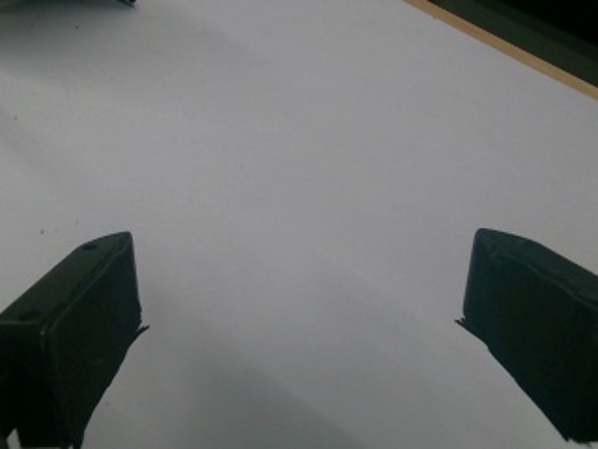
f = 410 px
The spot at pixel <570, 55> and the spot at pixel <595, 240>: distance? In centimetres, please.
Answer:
162.0 centimetres
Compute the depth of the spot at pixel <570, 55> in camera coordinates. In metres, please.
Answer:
1.511 metres
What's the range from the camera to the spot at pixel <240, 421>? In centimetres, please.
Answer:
11.9 centimetres
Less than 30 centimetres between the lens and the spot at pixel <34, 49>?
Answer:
Yes
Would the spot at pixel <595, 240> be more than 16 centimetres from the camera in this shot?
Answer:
Yes
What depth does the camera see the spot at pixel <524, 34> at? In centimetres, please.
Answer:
152.6 centimetres
